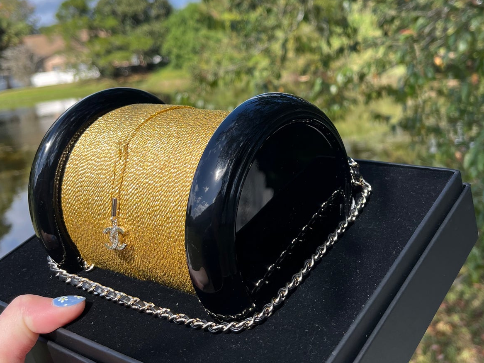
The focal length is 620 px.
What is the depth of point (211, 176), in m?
0.28
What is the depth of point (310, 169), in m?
0.34
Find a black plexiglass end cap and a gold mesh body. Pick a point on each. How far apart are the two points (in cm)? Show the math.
Black plexiglass end cap: pixel (262, 200), depth ≈ 30.2 cm
Gold mesh body: pixel (138, 187), depth ≈ 32.4 cm
Gap across the image ≈ 6.5 cm
Depth gap = 32.4 - 30.2 = 2.2 cm
Distance = √(gap across the image² + depth gap²) = √(6.5² + 2.2²) = 6.9 cm
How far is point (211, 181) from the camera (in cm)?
28.1
